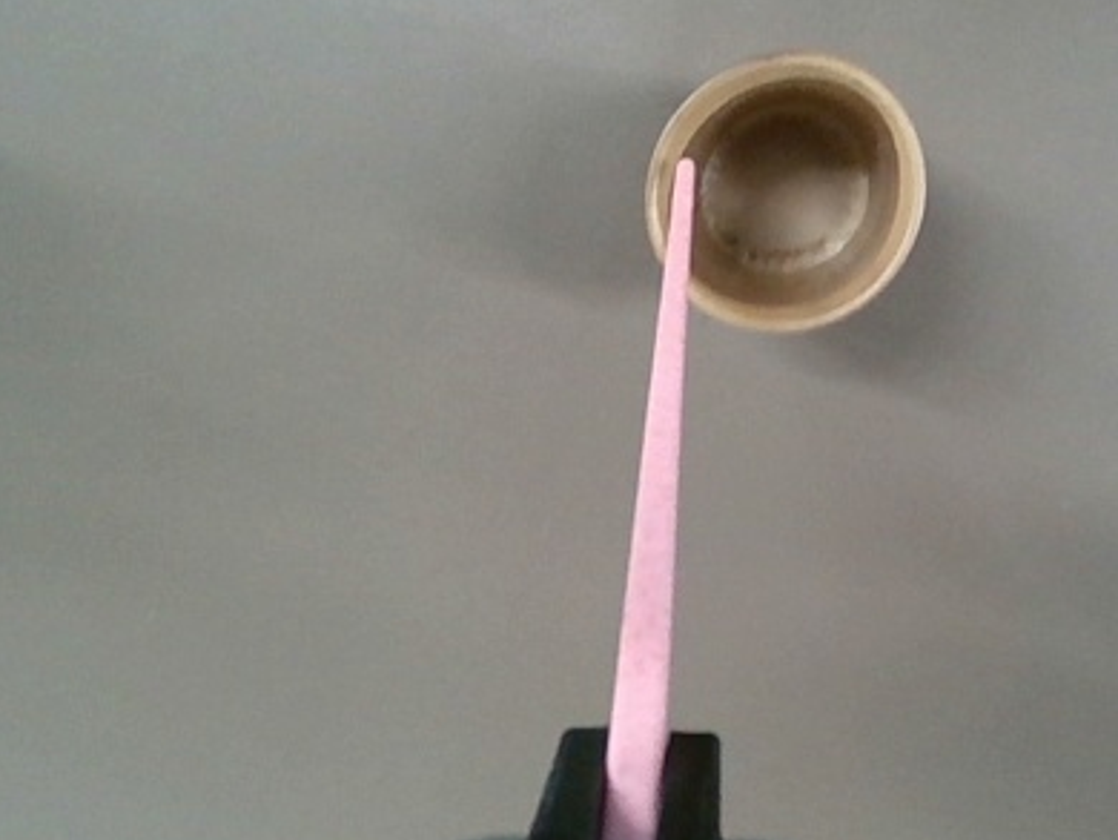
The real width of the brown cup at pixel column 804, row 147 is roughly 0.085 m.
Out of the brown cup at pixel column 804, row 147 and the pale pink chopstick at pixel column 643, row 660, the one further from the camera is the brown cup.
